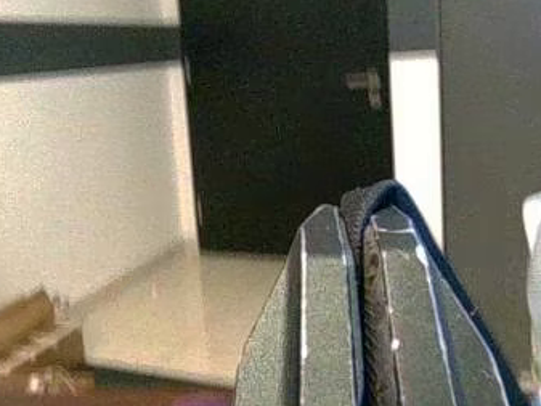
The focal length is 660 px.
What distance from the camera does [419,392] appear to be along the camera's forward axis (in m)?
0.071

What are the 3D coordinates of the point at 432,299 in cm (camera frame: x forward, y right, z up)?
(8.1, 2.0, -1.2)

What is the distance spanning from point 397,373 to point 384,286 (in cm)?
1.3

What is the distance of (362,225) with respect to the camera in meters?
0.095

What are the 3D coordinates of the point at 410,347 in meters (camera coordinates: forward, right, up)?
(0.075, 0.016, -0.016)

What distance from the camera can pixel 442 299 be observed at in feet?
0.270

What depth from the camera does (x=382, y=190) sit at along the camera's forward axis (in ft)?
0.343

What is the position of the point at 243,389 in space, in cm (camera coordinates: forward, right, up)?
(7.4, -0.3, -2.0)

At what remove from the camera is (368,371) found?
0.076 metres

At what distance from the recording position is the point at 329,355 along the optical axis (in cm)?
7.4

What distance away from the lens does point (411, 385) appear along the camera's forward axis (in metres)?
0.071

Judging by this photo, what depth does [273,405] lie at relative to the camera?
2.80 inches

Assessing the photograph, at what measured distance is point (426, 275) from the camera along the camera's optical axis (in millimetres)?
84
